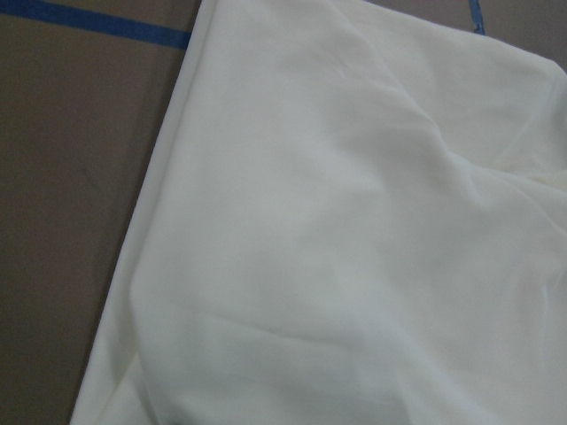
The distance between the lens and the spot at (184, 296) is 6.0 inches.
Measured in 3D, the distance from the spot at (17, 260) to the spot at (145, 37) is 4.4 inches.
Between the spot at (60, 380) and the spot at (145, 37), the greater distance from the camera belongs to the spot at (145, 37).
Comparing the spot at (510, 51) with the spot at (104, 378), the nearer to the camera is the spot at (104, 378).
